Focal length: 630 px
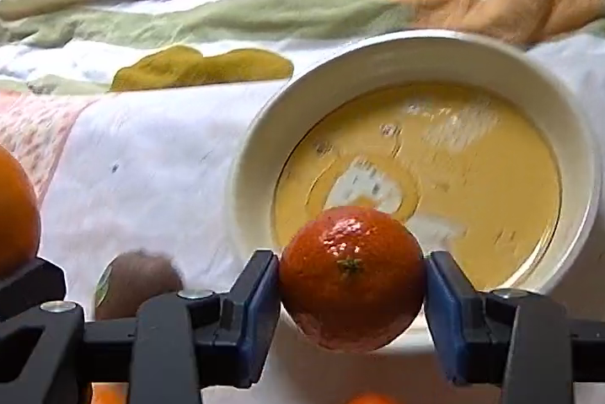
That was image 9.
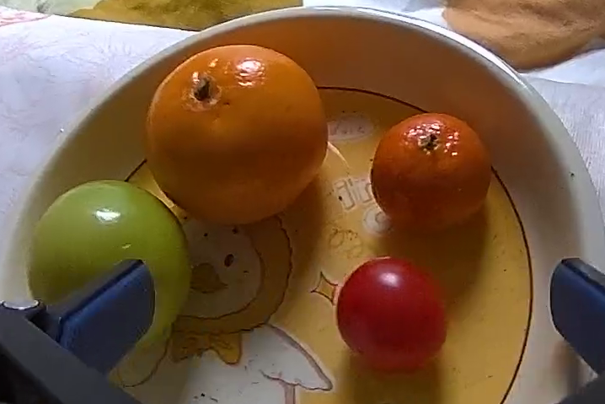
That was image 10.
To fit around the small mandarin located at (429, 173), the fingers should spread 0.04 m.
